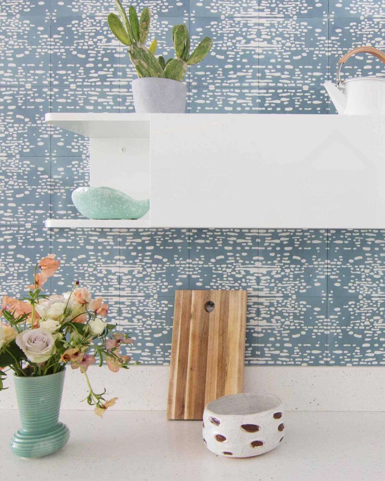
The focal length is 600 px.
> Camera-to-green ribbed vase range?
1.52 m
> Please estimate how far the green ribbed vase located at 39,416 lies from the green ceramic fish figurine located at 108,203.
0.57 m
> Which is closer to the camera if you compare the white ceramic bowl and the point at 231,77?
the white ceramic bowl
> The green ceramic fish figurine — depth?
1.62 m
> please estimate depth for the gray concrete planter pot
1.57 m
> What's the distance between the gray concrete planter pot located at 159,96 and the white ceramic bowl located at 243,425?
0.87 m
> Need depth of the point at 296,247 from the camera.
1.82 m
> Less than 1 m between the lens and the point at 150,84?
no
